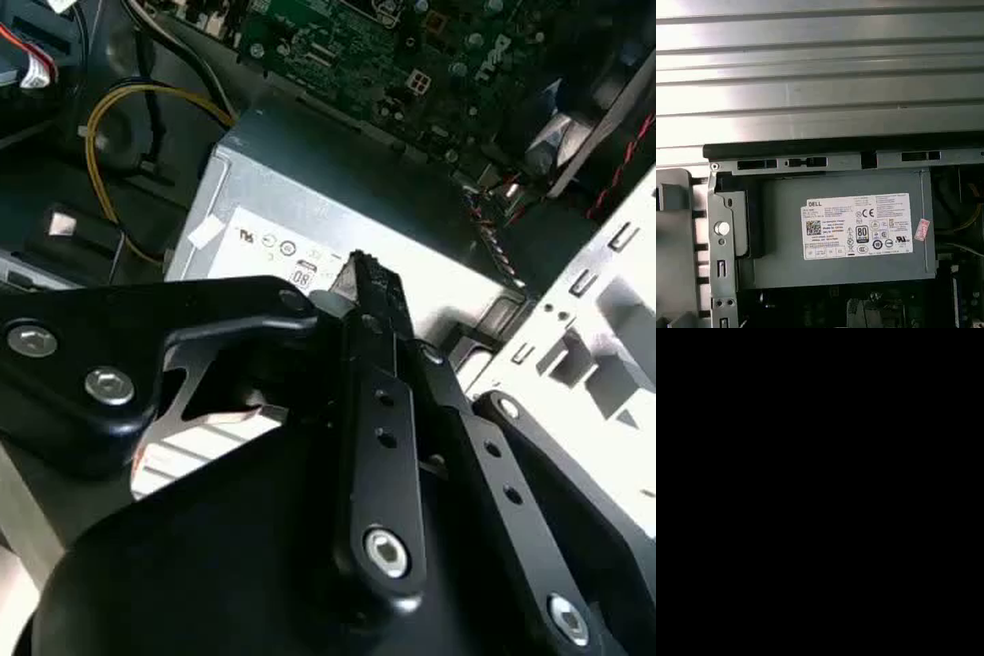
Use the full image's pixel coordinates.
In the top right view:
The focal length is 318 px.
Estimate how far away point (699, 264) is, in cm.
37.5
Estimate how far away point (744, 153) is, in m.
0.21
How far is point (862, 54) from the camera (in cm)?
38.5
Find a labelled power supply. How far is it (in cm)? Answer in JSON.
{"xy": [845, 227], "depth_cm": 22.5}
